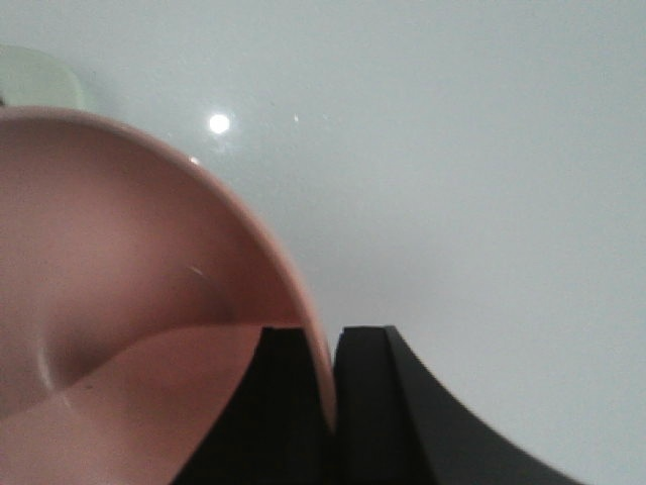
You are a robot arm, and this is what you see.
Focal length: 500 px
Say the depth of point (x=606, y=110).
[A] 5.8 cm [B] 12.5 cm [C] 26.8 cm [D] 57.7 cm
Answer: C
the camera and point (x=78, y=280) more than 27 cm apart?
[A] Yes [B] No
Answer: B
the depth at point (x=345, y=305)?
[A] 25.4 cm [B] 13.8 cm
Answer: A
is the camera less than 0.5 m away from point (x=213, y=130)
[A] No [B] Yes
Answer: B
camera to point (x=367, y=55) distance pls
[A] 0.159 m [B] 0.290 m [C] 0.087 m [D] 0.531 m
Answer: B
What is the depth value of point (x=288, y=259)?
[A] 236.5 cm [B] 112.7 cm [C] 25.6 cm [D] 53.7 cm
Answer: C
